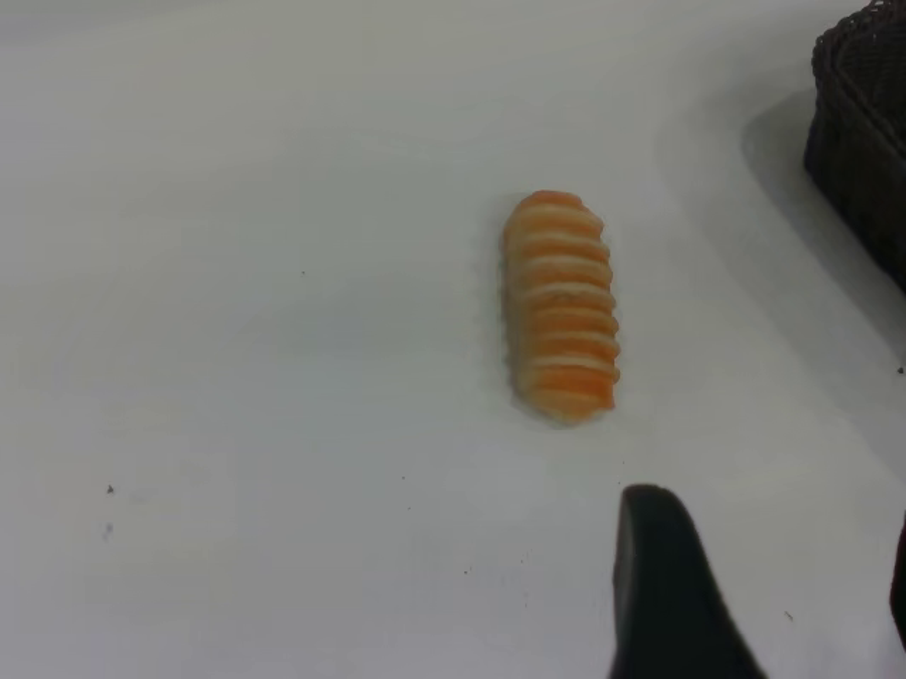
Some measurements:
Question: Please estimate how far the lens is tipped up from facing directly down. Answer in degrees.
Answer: 26

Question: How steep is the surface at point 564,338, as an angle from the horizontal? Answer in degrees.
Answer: 10

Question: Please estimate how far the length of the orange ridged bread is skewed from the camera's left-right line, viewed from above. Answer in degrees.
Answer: 88

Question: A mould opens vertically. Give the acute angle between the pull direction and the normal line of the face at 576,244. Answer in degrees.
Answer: 13

